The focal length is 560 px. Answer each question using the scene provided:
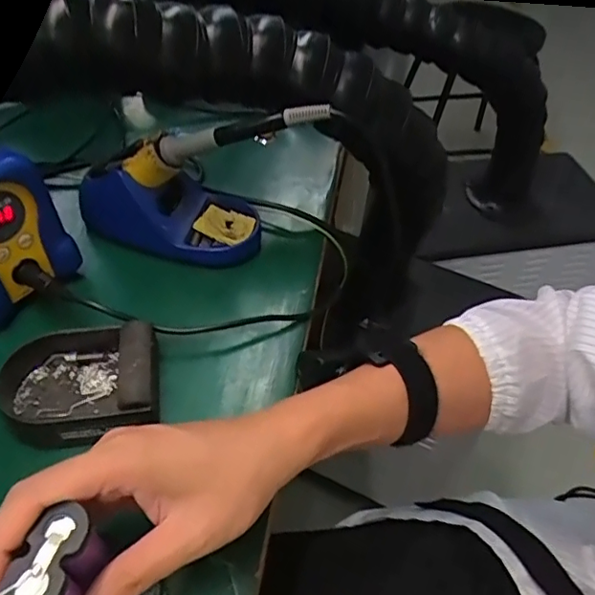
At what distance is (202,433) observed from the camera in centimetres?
27.7

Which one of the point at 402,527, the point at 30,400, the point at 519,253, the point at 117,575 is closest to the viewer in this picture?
the point at 117,575

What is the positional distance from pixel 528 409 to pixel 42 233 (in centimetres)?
37.5

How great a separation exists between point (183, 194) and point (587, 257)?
34.92 inches

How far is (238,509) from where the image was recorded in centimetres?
27.4

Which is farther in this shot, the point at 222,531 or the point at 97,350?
the point at 97,350

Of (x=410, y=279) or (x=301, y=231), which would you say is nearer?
(x=301, y=231)

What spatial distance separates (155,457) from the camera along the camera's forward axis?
0.857 ft

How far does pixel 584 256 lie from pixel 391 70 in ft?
1.781

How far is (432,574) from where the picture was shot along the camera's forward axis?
441 mm

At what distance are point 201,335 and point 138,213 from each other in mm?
123

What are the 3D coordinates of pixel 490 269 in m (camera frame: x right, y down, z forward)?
(0.374, -0.055, 1.078)

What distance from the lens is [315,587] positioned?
47.0cm

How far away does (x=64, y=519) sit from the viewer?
0.240 metres

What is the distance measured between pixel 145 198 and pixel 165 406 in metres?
0.174

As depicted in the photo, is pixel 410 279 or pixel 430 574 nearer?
pixel 430 574

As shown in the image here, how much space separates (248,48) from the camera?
1.470ft

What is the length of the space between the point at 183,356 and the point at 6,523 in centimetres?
19.8

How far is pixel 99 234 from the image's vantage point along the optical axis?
505 mm

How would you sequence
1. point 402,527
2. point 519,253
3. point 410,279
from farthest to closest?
point 519,253 > point 410,279 > point 402,527

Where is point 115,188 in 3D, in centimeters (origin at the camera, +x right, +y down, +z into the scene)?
(-15.2, -9.1, 46.5)

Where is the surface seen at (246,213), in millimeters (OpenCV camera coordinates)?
(-48, -78, 519)

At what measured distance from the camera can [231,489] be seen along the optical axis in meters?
0.273
